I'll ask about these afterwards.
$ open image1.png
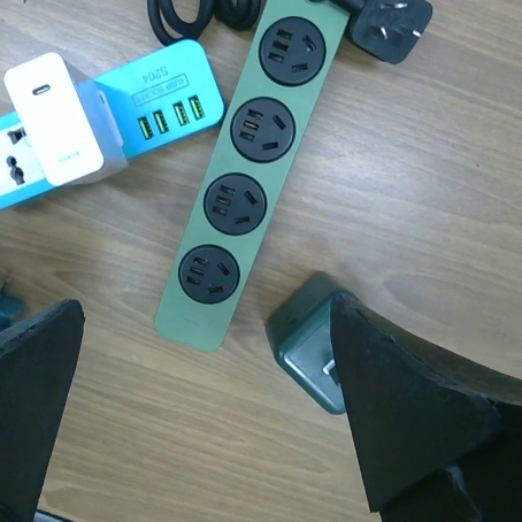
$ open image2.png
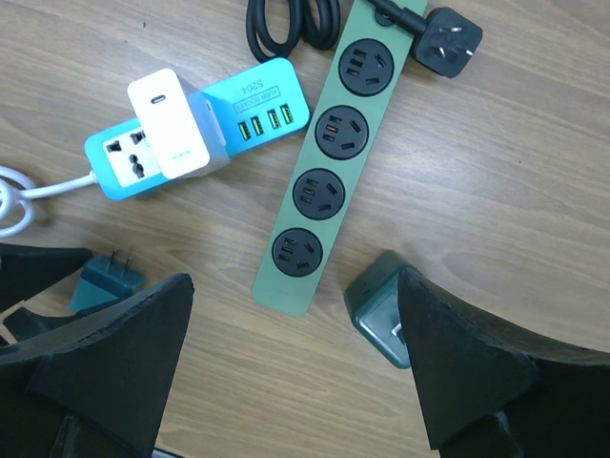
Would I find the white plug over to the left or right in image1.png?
Left
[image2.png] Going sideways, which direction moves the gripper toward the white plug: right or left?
Left
